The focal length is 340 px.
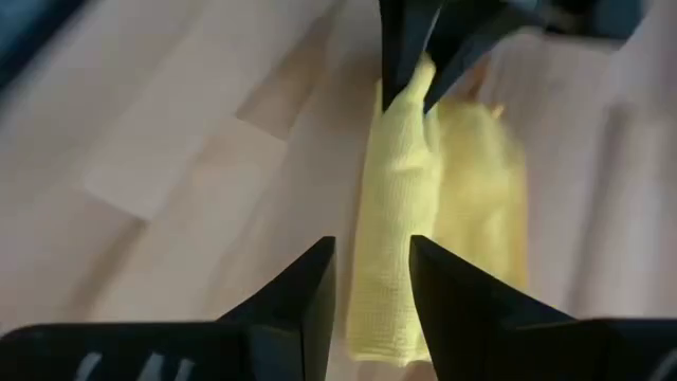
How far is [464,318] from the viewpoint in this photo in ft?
0.22

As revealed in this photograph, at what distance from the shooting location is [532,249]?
0.17m

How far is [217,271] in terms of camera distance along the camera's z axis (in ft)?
0.52

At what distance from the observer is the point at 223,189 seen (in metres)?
0.17

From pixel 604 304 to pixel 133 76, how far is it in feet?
0.87

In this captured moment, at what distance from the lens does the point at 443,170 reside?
0.579 ft

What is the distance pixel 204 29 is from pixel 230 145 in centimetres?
6.8

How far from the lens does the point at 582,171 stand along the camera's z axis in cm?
18.4

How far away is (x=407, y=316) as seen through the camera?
14.0 cm

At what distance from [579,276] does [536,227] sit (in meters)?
0.03

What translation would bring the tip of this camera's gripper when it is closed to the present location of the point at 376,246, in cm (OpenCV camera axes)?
(0.5, 0.5, 3.9)

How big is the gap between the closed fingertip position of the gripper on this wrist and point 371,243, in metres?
0.04

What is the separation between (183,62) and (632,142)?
25.2 cm

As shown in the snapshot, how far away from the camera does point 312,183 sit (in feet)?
0.58

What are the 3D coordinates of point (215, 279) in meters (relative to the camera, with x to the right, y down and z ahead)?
(-0.058, 0.041, 0.159)

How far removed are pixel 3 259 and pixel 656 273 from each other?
0.31m

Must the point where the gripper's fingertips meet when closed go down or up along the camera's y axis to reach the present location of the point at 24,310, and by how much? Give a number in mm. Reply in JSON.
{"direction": "down", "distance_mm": 33}

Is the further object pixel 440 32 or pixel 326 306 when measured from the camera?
pixel 440 32

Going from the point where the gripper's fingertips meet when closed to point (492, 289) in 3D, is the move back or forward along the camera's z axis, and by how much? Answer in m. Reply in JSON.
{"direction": "back", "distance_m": 0.041}

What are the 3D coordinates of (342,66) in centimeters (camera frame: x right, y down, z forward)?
(0.2, -7.0, 19.1)

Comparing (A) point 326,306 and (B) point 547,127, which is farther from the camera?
(B) point 547,127

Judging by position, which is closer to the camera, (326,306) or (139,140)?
(326,306)

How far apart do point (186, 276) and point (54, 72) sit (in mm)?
123

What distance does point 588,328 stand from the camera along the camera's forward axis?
38 mm

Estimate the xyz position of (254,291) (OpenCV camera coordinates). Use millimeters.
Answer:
(-40, 47, 161)
